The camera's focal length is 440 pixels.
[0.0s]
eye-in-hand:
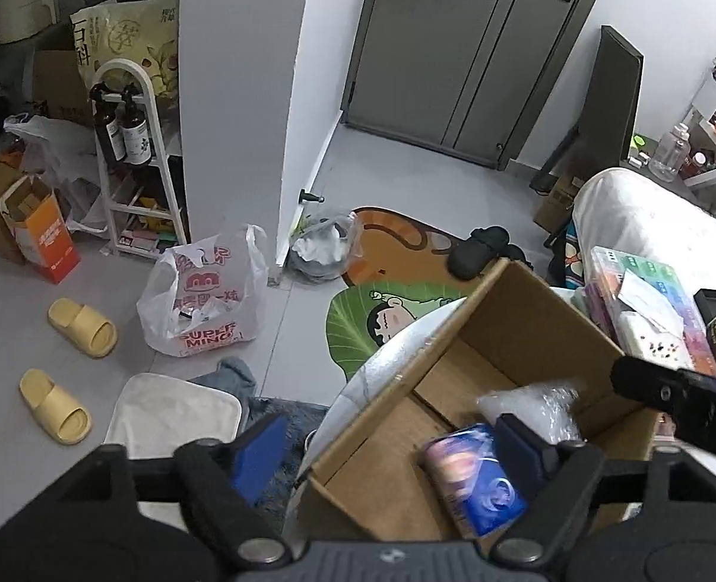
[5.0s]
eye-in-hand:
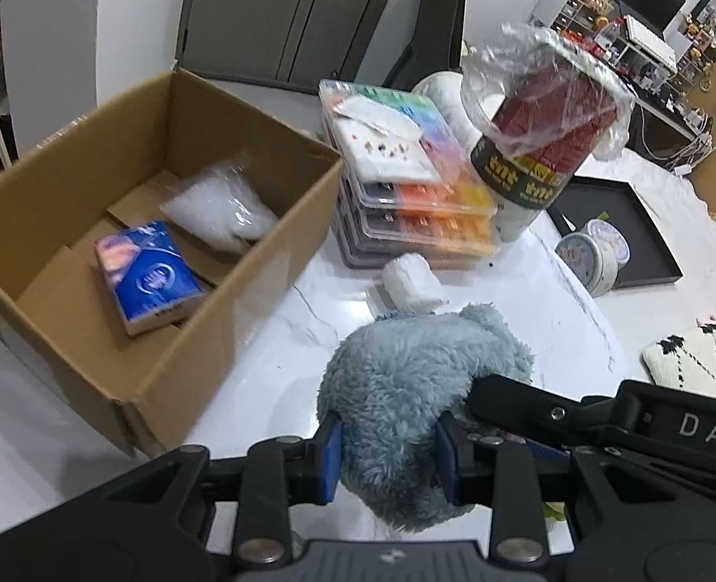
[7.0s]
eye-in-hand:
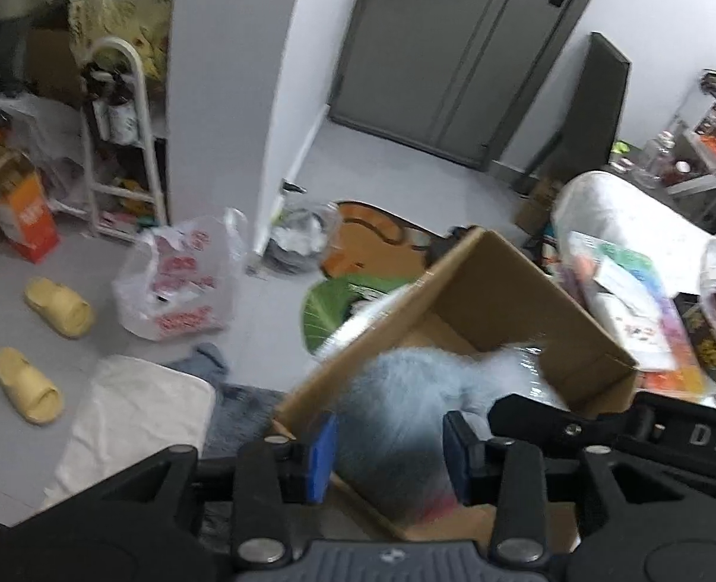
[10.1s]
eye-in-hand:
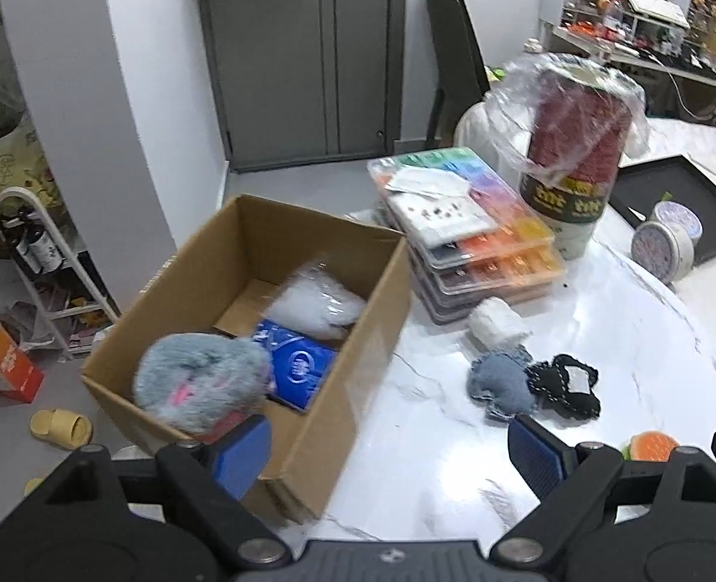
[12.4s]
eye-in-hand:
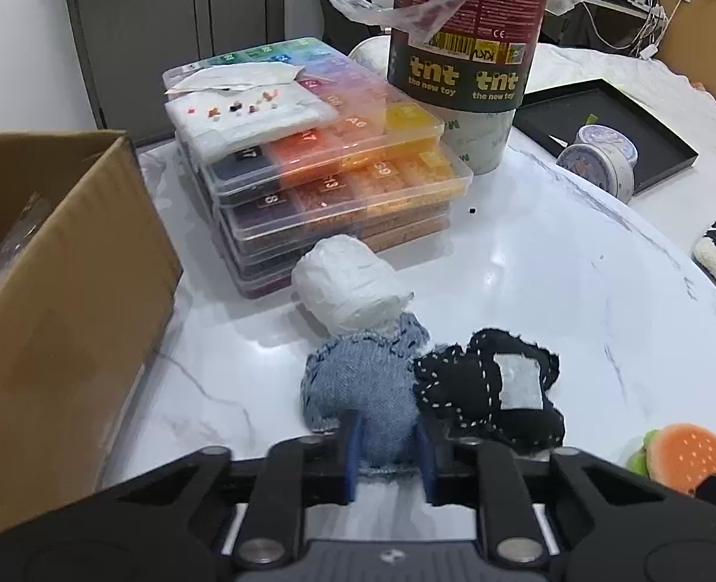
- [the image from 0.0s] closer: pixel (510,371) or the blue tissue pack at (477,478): the blue tissue pack at (477,478)
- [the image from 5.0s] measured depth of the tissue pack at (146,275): 25 cm
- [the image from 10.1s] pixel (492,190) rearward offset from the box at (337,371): 19 cm
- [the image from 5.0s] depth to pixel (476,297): 39 cm
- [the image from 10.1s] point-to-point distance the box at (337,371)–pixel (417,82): 181 cm
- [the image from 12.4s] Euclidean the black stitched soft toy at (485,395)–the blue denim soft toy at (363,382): 5 cm
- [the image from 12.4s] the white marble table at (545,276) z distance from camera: 24 cm
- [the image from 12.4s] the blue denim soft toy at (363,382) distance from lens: 17 cm
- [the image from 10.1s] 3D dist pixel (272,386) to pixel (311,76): 168 cm
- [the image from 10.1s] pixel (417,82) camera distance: 176 cm
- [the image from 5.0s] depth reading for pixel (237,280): 20 cm
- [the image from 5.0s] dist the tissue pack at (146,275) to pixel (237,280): 9 cm
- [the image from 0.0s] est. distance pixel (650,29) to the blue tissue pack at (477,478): 180 cm
